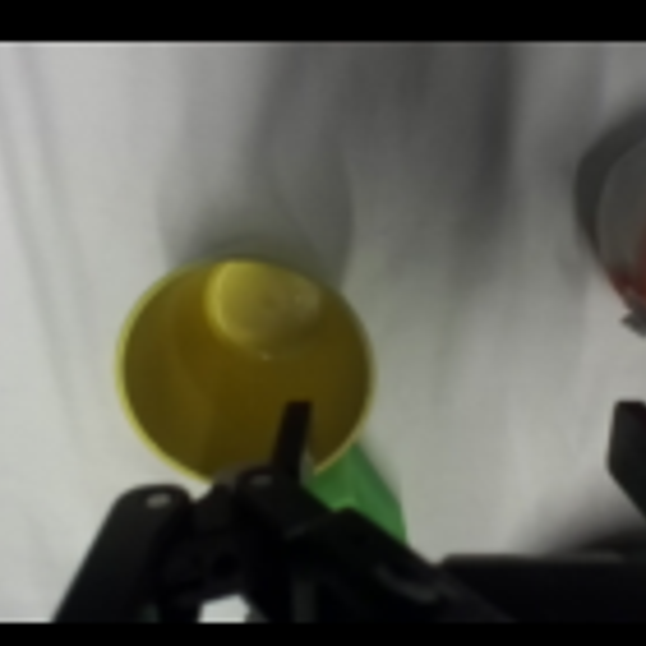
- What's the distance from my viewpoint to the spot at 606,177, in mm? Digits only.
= 225
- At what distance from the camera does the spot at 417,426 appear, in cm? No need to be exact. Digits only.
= 26
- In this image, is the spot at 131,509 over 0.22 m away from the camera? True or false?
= false
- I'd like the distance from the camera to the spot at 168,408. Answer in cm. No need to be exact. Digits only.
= 20
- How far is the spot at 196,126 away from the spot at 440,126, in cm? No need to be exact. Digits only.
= 10
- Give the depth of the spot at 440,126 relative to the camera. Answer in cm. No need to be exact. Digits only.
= 22
